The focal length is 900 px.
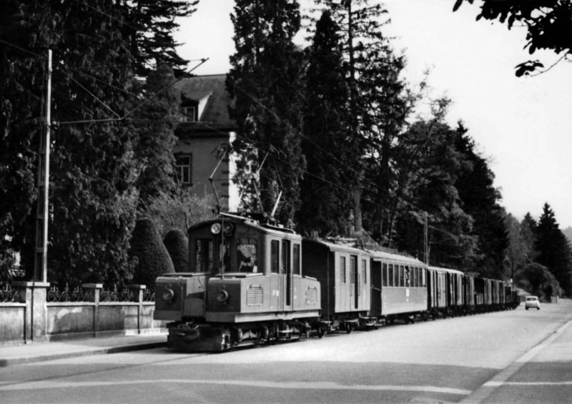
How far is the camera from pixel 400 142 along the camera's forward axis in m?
62.6

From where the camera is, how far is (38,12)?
29.2 metres

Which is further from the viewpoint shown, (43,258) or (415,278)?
(415,278)

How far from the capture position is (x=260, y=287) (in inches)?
853

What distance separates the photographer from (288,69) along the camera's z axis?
4662 cm

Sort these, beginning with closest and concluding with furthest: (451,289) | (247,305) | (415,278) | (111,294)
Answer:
(247,305) → (111,294) → (415,278) → (451,289)

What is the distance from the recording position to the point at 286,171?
153ft

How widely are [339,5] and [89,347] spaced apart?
39.1 meters

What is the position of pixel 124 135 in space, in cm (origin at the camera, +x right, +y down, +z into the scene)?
(-584, -241, 3262)

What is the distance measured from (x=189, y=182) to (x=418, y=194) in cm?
2210

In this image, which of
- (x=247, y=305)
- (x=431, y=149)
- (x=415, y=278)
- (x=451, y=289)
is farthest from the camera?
(x=431, y=149)

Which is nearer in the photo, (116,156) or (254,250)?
(254,250)

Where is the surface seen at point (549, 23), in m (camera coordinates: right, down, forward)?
(3.08, -2.09, 10.52)

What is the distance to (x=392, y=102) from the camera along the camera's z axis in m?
58.7

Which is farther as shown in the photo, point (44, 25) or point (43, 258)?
point (44, 25)

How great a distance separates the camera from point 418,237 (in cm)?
7400

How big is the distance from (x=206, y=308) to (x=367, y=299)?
1218 centimetres

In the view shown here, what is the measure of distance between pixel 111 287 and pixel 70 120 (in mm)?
6168

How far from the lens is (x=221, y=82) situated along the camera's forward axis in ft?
213

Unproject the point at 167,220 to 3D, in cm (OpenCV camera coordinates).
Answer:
(-584, 92, 4441)

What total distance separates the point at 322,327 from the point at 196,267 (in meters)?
6.29

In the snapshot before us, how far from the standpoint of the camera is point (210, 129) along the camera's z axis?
193 ft

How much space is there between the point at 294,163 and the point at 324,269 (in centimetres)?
1965
